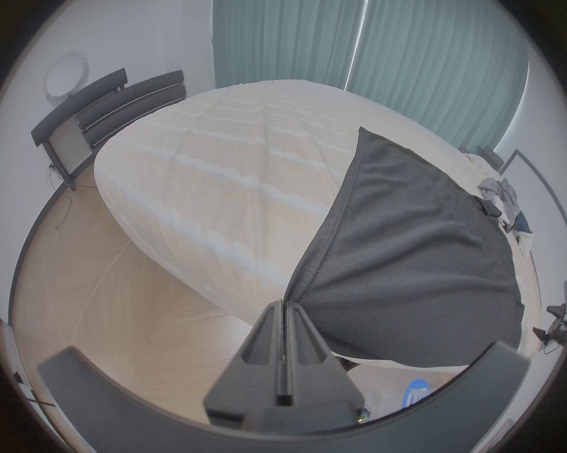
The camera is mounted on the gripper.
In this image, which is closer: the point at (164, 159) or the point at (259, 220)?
point at (259, 220)
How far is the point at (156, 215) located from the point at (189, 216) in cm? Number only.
4.6
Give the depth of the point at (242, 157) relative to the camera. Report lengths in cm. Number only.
18.4
